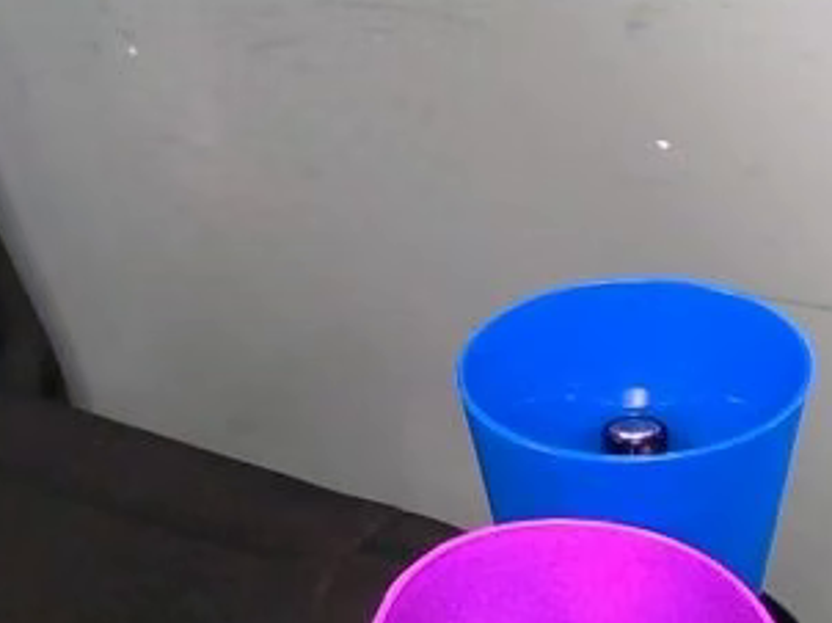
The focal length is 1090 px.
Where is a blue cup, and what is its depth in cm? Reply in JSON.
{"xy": [701, 359], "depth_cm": 22.1}
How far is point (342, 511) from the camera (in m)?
0.44
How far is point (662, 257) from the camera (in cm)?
66.7
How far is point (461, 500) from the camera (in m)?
0.88
